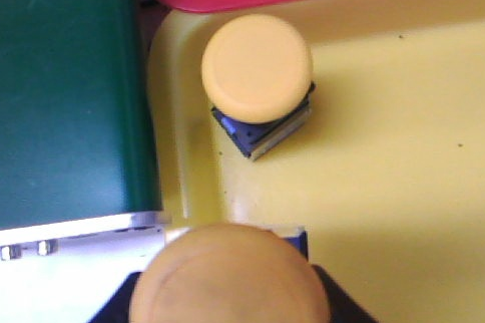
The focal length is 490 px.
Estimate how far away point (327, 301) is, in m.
0.093
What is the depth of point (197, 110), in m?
0.236
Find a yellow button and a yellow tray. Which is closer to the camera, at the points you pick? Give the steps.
Yellow button: at (257, 58), depth ≈ 17.3 cm
Yellow tray: at (412, 174), depth ≈ 23.5 cm
Comparison: 17.3 < 23.5
Answer: yellow button
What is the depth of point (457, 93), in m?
0.238
